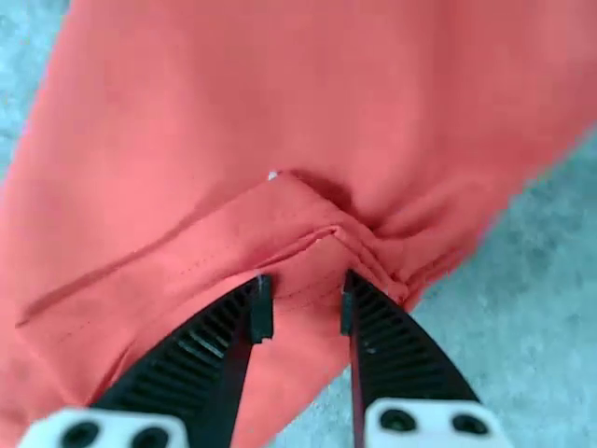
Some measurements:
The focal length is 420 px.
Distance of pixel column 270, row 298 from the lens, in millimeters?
I'd say 123 millimeters.
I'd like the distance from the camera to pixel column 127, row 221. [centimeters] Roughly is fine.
Estimated at 15 centimeters.
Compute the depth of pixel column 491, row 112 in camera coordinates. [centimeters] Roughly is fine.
It's about 13 centimeters away.
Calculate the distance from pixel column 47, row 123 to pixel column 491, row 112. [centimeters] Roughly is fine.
About 14 centimeters, straight-line.
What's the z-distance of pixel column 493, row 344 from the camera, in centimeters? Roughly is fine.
About 17 centimeters from the camera.
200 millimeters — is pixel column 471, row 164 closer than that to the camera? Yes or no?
yes
